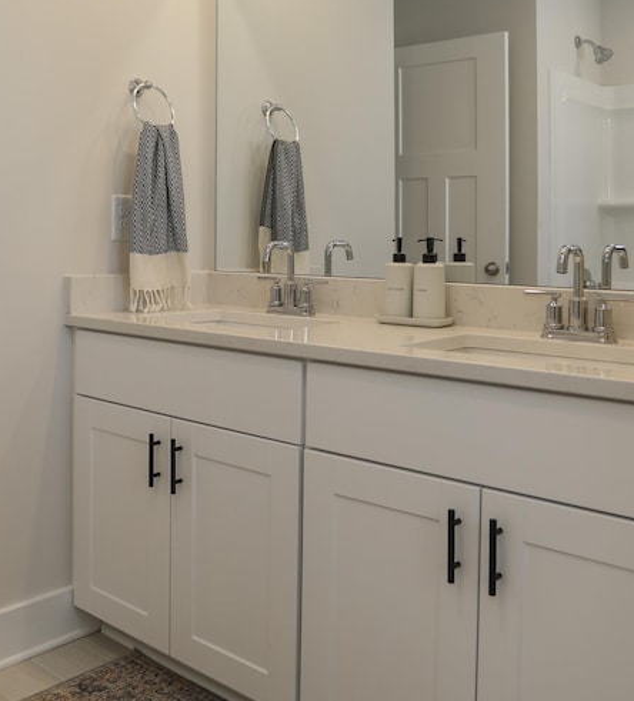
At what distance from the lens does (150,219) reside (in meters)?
2.36

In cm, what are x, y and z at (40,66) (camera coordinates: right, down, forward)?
(-69, -71, 220)

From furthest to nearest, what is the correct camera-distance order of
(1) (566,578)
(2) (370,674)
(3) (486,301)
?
(3) (486,301), (2) (370,674), (1) (566,578)

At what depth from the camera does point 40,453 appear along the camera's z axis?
2.30 metres

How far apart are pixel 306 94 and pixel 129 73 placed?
0.49 m

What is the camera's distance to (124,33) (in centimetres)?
237

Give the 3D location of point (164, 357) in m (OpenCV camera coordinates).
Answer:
(-0.35, 0.02, 2.04)

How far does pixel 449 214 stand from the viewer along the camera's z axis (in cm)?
208

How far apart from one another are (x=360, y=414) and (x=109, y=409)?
841 mm

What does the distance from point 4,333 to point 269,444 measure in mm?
819

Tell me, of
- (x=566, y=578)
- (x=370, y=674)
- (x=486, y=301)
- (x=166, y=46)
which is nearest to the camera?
(x=566, y=578)

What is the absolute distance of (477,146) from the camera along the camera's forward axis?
79.0 inches

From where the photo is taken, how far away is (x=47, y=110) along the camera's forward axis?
2222mm

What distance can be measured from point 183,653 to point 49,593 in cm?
52

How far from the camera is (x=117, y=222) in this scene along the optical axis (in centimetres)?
242

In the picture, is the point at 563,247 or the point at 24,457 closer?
the point at 563,247

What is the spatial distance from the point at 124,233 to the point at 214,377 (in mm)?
731

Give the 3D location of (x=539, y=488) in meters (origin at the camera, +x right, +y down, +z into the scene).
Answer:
(0.35, 0.22, 1.37)

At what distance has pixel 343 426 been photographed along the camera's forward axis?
164 centimetres

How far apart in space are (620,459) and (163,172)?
155 cm

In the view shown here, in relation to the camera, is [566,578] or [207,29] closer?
[566,578]

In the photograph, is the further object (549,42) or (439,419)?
(549,42)

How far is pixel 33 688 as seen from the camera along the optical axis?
212 cm
